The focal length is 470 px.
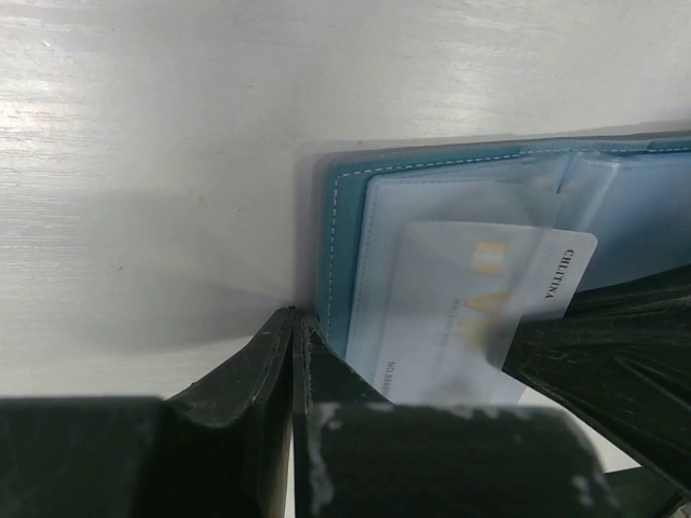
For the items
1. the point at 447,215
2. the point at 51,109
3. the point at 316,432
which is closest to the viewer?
the point at 316,432

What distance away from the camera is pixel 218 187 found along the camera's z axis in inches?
4.61

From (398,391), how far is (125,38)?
13.5 centimetres

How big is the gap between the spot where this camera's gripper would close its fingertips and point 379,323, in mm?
26

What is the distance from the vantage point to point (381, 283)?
14.3 centimetres

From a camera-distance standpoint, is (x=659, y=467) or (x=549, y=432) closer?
(x=549, y=432)

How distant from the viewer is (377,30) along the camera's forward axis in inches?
4.25

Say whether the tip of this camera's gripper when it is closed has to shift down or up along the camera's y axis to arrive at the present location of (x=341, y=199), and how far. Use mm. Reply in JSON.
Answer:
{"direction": "up", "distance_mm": 34}

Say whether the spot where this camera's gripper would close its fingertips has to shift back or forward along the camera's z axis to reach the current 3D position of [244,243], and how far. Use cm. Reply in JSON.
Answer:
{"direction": "back", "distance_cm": 2.0}

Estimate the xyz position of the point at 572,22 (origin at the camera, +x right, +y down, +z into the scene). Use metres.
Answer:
(0.057, -0.060, 0.122)

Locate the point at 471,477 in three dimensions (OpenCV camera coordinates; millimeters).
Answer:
(8, 14, 31)

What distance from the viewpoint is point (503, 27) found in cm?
11.7

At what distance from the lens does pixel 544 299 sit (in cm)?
15.0

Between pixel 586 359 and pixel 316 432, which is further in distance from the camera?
pixel 586 359

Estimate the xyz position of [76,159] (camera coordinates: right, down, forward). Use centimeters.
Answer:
(-6.1, -2.3, 10.2)

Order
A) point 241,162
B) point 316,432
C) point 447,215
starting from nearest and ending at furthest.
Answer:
point 316,432 < point 241,162 < point 447,215

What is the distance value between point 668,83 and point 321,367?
0.133 meters

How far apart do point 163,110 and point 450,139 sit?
0.075m

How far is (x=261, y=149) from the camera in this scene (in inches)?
4.53

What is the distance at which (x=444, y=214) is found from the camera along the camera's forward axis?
135mm

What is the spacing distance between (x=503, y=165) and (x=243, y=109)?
0.239 ft

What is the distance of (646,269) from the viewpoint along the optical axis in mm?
171

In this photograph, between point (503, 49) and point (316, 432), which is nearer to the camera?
point (316, 432)

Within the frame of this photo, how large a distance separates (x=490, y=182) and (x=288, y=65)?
2.56 inches

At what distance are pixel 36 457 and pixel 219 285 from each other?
106 millimetres

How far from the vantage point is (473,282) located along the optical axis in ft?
0.480

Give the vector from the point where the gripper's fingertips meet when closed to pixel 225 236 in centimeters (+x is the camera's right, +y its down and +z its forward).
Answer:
(-1.7, -2.4, -2.3)
